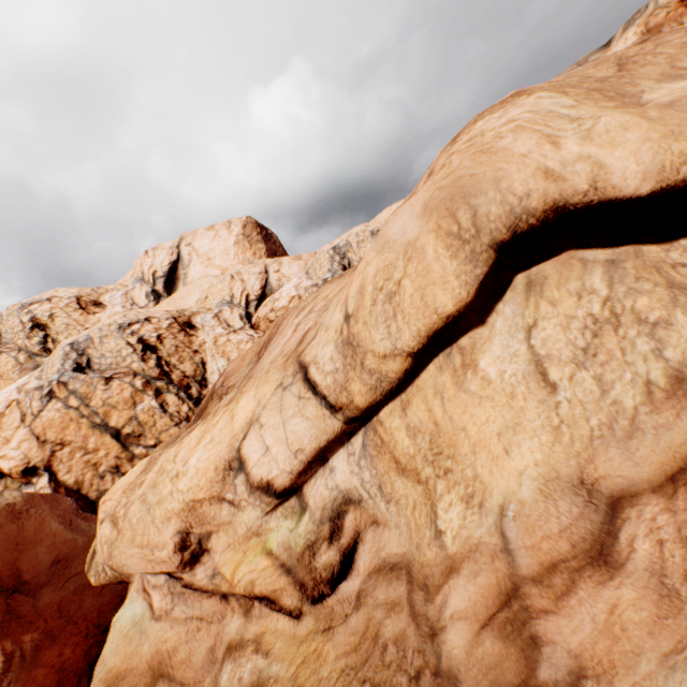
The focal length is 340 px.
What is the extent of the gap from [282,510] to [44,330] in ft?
264

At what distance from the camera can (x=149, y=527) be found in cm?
754

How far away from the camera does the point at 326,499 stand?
23.3ft

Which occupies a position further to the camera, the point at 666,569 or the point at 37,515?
the point at 37,515

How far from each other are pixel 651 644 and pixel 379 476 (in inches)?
164

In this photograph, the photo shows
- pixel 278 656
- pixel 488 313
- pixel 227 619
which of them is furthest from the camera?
pixel 227 619

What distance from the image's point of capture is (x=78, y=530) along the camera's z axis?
1453cm

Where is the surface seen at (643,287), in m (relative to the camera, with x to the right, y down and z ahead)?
(4.68, -0.88, 5.36)

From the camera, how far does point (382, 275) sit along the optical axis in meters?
6.62

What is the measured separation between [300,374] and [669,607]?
6627mm

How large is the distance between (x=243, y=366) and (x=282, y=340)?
111 inches

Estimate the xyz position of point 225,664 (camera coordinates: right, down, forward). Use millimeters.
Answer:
(-2611, 7140, 7629)

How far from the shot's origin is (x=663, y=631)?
4.43m

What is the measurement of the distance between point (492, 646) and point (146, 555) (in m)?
6.98

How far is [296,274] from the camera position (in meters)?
45.6

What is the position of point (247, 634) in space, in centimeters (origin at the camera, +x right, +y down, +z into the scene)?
(-214, 651, 767)

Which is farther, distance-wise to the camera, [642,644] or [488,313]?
[488,313]

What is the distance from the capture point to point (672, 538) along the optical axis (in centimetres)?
466

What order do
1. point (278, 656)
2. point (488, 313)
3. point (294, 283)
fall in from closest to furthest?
point (488, 313) → point (278, 656) → point (294, 283)

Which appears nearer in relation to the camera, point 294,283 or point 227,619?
point 227,619

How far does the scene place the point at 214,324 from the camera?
40062 mm

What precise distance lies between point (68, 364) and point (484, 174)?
37694 millimetres

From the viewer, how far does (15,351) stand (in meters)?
63.1
